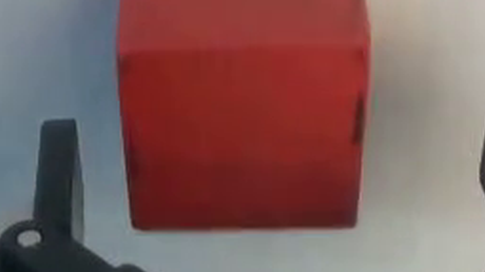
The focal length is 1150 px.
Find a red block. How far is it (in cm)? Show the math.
Position in the image: (242, 69)
Opposite edges: (116, 72), (369, 72)
Span in pixels = 369 - 116 = 253 px
Real span ≈ 5.0 cm
Depth = focal length * real span / span in pixels = 1150 * 5.0 / 253 = 22.7 cm
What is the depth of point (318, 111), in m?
0.23
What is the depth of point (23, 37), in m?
0.28
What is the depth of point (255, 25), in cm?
23.0
